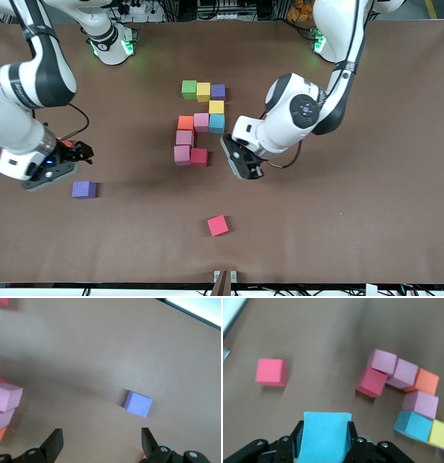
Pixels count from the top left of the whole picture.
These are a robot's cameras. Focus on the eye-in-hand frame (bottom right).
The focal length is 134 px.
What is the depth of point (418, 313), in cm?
48.8
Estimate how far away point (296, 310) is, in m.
0.45
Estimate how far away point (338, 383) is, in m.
0.41
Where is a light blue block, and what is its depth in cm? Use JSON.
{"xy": [323, 435], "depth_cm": 13.9}
